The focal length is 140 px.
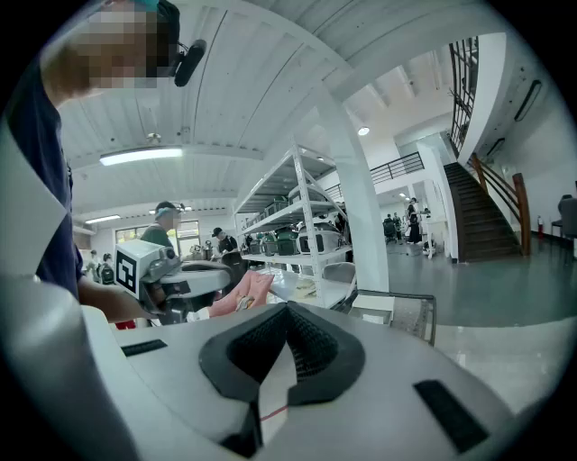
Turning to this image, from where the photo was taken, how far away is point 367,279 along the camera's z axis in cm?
100.8

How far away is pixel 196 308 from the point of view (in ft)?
0.72

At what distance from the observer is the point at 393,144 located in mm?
4154

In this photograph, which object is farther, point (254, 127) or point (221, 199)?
point (221, 199)

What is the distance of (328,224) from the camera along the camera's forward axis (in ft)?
3.67

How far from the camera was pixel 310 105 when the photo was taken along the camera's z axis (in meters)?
1.18

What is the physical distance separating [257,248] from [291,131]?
1.69m

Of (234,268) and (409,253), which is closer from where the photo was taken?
(234,268)

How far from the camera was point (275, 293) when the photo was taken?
4.616 feet

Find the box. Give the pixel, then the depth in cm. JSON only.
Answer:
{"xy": [373, 308], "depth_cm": 67.2}

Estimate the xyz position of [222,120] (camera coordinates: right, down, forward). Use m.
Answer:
(-0.843, -1.384, 1.299)

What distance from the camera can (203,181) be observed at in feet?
8.44

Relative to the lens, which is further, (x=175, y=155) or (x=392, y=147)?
(x=392, y=147)

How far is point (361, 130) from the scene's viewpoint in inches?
163.32

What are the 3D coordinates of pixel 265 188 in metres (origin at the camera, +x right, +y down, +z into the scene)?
(-0.282, -0.489, 1.480)

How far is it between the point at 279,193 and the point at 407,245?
4184 millimetres

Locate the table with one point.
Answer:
[416,318]

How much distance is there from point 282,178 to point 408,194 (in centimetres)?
581.5

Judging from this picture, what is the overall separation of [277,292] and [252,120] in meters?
2.12
